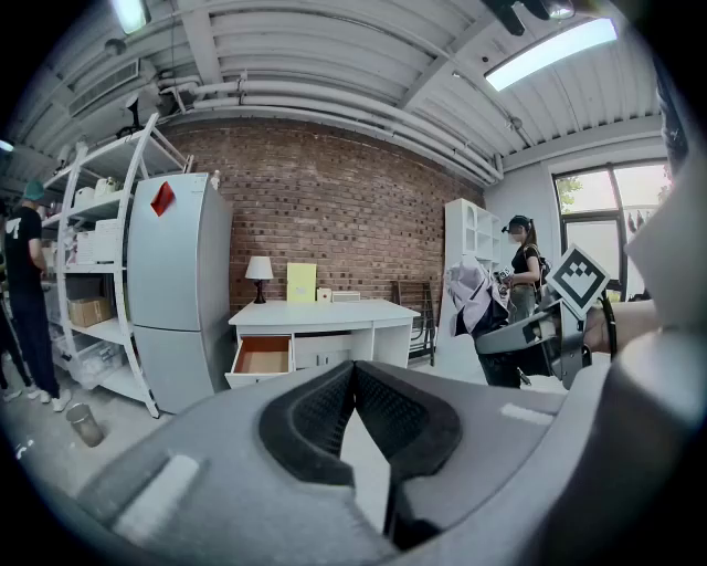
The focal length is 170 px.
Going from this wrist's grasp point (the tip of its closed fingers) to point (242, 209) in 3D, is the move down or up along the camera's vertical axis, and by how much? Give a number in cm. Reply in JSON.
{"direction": "up", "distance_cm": 65.2}

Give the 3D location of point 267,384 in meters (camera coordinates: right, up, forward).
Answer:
(-0.044, -0.055, 0.074)

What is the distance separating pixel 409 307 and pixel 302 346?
3.806ft

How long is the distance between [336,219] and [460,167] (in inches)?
74.57

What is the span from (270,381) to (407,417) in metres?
0.071

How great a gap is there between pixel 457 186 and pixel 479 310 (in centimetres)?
258.1

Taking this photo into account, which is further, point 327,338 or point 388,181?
point 388,181

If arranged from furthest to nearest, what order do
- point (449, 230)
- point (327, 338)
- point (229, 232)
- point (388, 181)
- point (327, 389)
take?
point (449, 230) > point (388, 181) > point (327, 338) > point (229, 232) > point (327, 389)

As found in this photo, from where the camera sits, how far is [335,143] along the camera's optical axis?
4.571 feet

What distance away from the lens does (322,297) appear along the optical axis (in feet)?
4.492

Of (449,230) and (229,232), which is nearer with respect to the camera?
(229,232)

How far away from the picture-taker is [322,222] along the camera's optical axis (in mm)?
1429

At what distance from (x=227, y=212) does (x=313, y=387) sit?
4.630 ft

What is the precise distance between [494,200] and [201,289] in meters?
3.566

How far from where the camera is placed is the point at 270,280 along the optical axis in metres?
1.325

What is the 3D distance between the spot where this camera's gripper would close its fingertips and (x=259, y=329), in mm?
921

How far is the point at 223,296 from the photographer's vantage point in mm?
1050

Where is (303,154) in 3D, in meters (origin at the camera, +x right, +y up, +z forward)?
(-0.463, 1.182, 1.311)

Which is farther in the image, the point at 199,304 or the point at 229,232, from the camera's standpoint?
the point at 229,232

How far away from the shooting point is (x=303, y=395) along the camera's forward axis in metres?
0.065

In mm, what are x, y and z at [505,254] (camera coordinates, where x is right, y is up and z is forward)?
(2188, 366, 1890)

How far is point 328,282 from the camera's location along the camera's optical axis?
1.491 meters

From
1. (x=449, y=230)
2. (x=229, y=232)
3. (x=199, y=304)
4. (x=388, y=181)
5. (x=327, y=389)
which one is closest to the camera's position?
(x=327, y=389)

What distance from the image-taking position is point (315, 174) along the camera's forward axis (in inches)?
53.80

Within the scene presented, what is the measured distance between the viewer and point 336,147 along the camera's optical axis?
55.16 inches

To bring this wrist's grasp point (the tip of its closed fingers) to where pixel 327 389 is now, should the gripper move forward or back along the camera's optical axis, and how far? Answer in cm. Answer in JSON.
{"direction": "back", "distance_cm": 3.2}

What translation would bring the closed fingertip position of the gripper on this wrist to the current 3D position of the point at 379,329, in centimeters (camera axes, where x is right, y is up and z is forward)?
(23.3, -39.8, 135.8)
